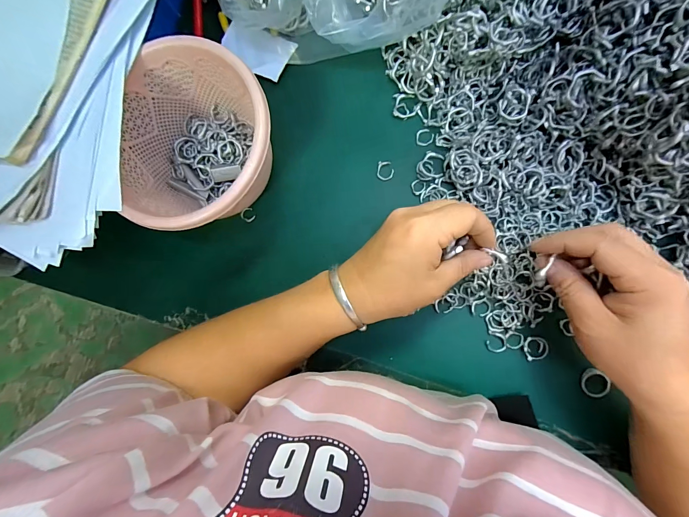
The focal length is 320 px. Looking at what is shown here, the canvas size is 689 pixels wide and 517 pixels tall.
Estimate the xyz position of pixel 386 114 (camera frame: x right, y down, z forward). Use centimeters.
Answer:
(4.2, -14.2, 31.5)

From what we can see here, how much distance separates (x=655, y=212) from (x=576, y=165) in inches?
2.76

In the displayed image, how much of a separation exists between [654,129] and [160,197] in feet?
1.31

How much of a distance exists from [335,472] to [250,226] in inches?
9.59

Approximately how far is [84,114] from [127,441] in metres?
0.24

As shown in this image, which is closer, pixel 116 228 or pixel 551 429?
pixel 551 429

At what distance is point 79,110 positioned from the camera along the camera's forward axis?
0.24 meters

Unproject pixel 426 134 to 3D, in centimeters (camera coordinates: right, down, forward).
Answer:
(7.9, -12.0, 31.1)

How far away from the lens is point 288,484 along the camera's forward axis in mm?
136

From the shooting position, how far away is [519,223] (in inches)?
11.37

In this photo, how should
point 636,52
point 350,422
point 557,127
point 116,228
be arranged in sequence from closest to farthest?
point 350,422 → point 636,52 → point 557,127 → point 116,228

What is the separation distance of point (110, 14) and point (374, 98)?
22.0 cm

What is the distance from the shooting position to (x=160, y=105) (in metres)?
0.30

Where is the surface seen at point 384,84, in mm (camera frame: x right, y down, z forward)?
(39, -171, 316)

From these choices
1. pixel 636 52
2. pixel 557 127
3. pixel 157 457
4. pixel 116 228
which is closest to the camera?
pixel 157 457

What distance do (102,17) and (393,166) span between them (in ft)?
0.84

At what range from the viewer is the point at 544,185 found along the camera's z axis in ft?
0.91

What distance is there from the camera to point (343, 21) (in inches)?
11.25

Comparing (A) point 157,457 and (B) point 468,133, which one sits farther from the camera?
(B) point 468,133

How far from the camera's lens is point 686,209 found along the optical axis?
10.23 inches

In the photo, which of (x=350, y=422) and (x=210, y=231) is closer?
(x=350, y=422)

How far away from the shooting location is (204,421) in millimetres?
179

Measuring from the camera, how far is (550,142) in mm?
281
